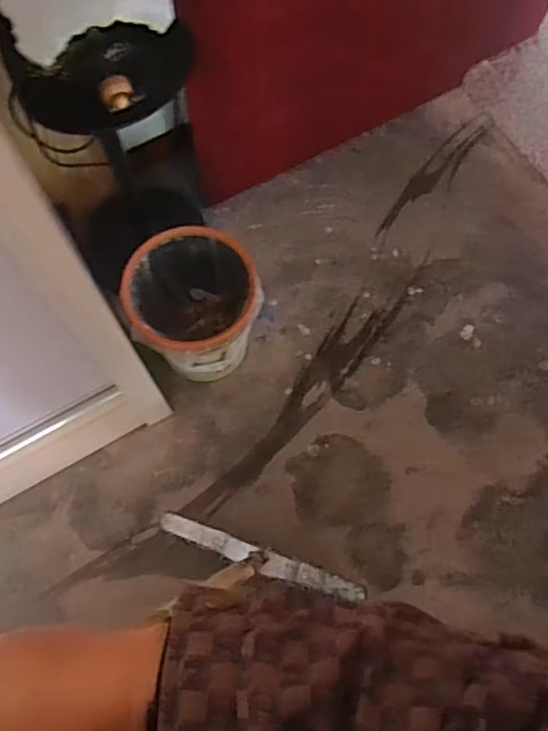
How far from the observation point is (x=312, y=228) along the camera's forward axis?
1.55m

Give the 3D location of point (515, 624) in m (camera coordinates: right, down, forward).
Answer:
(0.488, 0.523, 1.208)

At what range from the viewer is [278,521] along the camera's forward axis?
50.64 inches

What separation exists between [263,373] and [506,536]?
639 mm

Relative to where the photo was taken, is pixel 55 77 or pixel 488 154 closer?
pixel 55 77

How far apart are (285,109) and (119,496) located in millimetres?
958

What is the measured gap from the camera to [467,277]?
149.5 centimetres

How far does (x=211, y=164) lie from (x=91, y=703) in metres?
1.32

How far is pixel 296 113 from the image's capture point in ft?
4.69

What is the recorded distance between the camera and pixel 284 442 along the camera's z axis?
1.33 m

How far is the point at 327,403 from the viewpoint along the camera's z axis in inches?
53.44

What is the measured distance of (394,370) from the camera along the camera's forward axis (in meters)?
1.39

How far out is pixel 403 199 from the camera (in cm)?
155.7

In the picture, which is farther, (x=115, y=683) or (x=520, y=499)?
(x=520, y=499)

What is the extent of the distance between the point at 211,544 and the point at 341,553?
0.35 m

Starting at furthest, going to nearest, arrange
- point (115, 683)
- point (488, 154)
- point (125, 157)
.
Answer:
point (488, 154), point (125, 157), point (115, 683)

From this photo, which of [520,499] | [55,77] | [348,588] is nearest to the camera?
[55,77]

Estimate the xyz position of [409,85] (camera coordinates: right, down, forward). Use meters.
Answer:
(0.363, -0.751, 1.600)

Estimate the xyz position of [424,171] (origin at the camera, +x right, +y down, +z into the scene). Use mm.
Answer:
(400, -513, 1580)

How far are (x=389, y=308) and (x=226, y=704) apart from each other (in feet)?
4.13

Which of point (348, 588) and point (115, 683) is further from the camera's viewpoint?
point (348, 588)

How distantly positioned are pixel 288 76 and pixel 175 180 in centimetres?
39.3

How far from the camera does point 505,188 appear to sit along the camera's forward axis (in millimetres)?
1589
